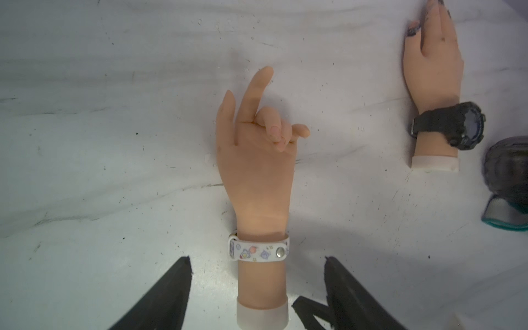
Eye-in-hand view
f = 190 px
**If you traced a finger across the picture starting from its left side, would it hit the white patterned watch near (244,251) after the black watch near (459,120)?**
No

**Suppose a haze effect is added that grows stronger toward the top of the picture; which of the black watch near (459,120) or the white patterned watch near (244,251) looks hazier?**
The black watch

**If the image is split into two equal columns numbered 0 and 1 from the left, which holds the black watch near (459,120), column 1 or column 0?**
Column 1

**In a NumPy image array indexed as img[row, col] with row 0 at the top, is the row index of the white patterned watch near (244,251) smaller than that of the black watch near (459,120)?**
No

